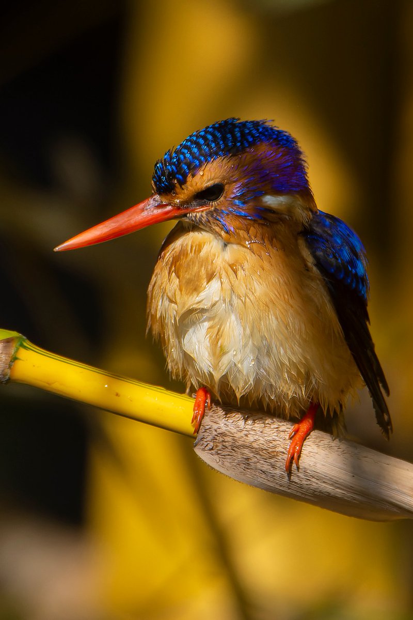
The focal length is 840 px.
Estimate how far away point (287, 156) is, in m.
0.180
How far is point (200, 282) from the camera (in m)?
0.178
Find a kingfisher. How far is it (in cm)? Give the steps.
Pixel: (254, 282)
Endpoints: (185, 140), (331, 431)
Apparent size = √((331 - 185)² + (431 - 140)²) = 326 px
Physical size ≈ 6.9 cm
Depth = focal length · physical size / apparent size = 840 · 6.9 / 326 = 17.8 cm
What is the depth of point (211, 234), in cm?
17.8
